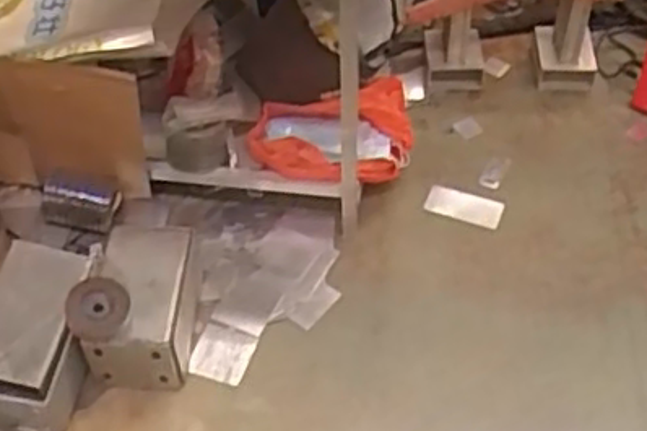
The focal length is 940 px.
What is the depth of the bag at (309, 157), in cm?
174.7
